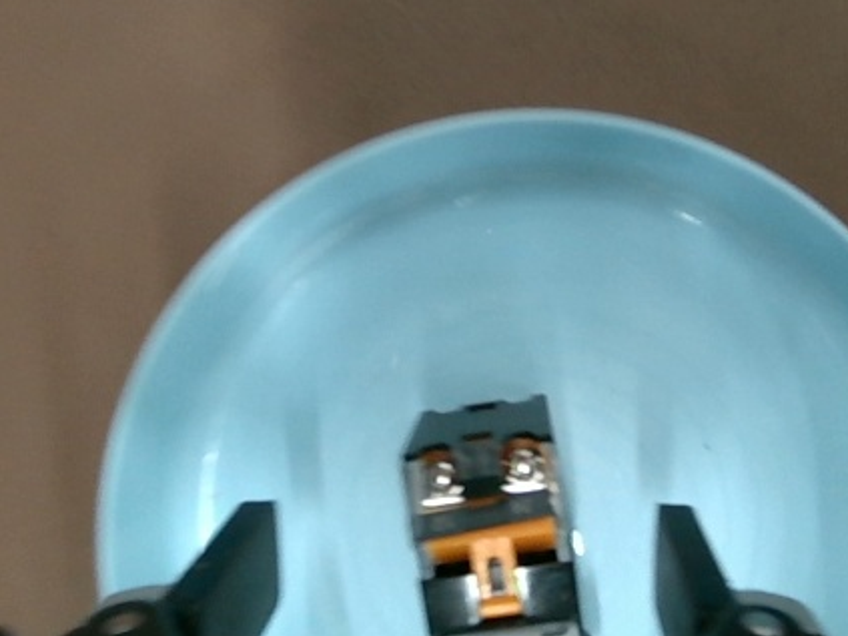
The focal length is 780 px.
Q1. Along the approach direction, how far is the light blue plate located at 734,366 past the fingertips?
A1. 0.013 m

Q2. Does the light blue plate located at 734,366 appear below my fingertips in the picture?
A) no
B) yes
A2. A

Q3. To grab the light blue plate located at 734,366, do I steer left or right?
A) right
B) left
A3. A

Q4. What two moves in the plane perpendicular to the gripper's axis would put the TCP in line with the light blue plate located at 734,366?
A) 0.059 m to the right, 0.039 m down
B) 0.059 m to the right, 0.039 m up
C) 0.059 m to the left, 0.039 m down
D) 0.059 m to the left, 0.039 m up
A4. B

